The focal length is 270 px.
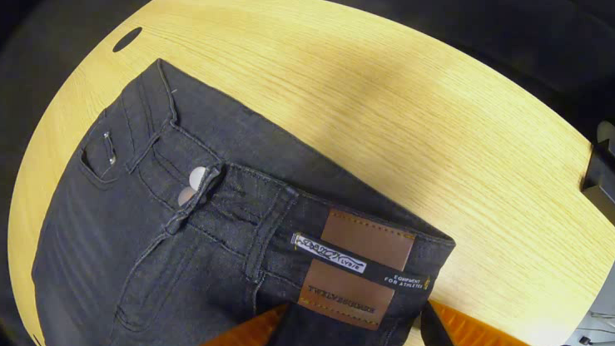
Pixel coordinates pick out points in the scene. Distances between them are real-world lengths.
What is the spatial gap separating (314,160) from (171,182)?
0.101m

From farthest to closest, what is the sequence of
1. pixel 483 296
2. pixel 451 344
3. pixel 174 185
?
pixel 174 185
pixel 483 296
pixel 451 344

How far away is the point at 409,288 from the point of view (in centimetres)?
11.8

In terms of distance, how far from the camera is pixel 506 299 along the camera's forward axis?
11.2cm

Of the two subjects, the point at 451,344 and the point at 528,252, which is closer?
the point at 451,344

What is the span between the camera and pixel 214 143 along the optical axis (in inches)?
6.81

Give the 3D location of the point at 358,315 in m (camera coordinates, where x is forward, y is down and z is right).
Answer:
(0.120, 0.085, 0.024)

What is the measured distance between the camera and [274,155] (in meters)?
0.162

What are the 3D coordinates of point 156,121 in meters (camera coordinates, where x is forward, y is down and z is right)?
(0.195, -0.052, -0.129)

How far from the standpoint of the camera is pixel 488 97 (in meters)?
0.157

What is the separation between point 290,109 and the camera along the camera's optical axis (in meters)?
0.178

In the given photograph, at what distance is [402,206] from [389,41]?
15.4 centimetres

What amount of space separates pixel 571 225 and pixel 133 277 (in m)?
0.326

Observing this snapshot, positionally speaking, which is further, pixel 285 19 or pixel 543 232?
pixel 285 19

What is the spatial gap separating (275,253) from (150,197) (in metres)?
0.106

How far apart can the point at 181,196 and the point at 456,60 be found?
23.4 centimetres

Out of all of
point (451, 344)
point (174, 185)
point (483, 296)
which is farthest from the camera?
point (174, 185)

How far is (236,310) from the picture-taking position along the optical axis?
5.37 inches

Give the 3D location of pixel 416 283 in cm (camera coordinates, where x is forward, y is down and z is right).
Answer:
(11.9, 6.5, 5.6)

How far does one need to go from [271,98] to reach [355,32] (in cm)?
10.1

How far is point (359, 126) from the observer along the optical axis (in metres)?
0.165

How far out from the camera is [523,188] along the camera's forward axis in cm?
13.2

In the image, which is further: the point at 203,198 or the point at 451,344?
the point at 203,198
